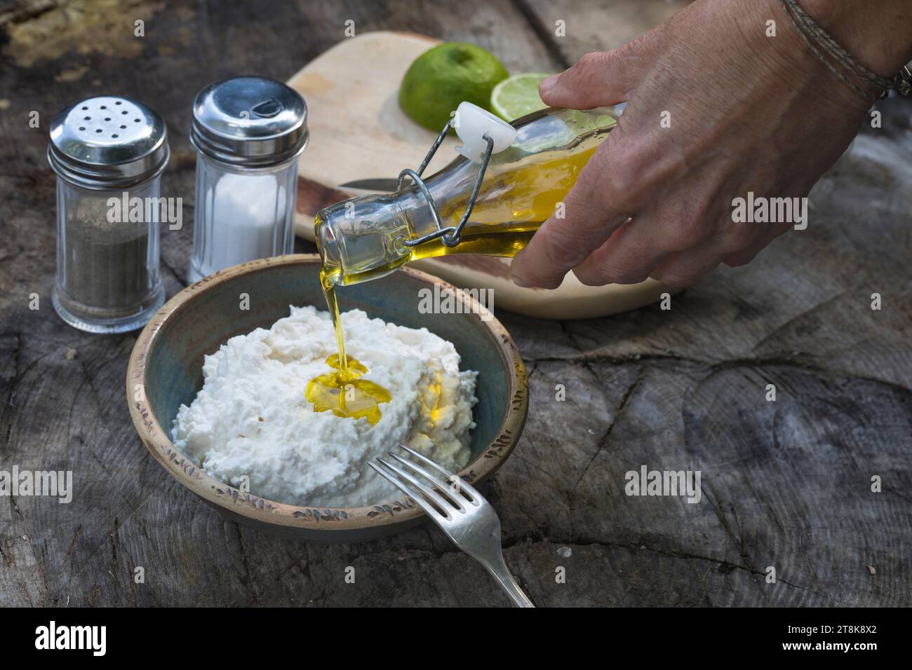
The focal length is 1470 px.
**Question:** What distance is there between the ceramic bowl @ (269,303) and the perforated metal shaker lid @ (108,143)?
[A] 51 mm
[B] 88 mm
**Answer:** B

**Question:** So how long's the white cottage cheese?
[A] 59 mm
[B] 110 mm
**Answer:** B

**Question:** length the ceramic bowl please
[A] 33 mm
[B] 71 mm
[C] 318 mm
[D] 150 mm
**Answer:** D

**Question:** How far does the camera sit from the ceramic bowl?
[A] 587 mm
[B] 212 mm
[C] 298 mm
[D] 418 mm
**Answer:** A

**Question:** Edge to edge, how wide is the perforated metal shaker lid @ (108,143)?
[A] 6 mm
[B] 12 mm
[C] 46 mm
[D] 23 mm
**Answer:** C

